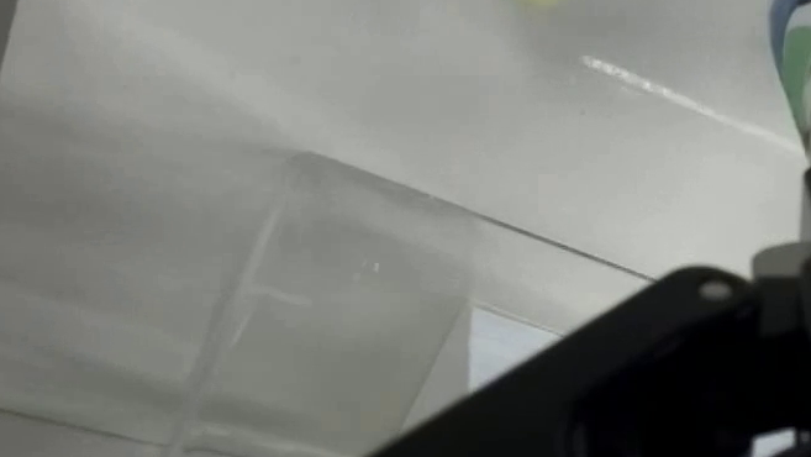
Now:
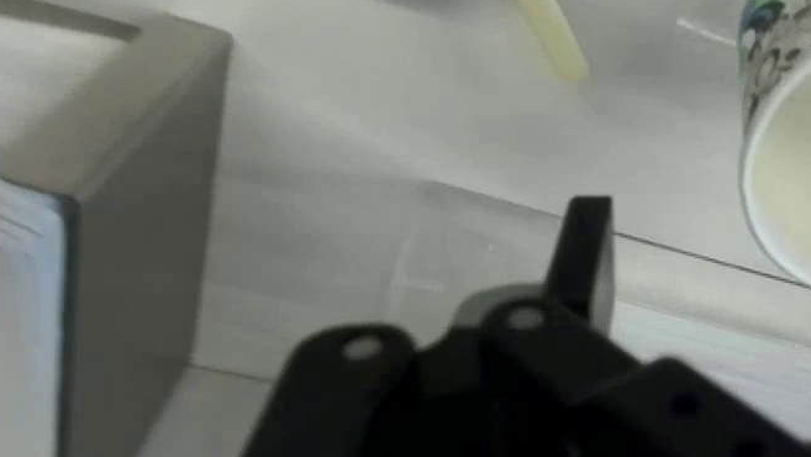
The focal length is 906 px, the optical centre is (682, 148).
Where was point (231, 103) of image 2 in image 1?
[25, 13]
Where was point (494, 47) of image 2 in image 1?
out of view
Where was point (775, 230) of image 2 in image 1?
out of view
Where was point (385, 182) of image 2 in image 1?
[243, 149]
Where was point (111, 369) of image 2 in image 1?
out of view
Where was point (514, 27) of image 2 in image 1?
out of view
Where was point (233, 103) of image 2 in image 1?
[29, 13]
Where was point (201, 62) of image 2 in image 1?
out of view
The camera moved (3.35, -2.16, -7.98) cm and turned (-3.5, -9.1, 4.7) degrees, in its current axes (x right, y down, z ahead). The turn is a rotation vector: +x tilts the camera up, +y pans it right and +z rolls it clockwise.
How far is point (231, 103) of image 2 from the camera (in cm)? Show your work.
Match in image 1: (25, 13)
Lens distortion: small
Corrected for the turn = (25, 13) rotated by (3.5, 9.1, -4.7) degrees = (209, 16)
Parallax in y = 16 - 103 = -87 px
Pixels from centre = 16 - 148 = -132 px
Depth = (focal length * move down - pixels from centre * move ahead) / parallax = (906 * (-2.16) - (-132) * (-7.98)) / (-87) = (-1956.96 - 1053.36) / (-87) = -3010.32 / (-87) = 34.6 cm
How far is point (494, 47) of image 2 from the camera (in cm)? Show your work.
Match in image 1: out of view, so can't triangulate
Depth by eye: about 34.2 cm
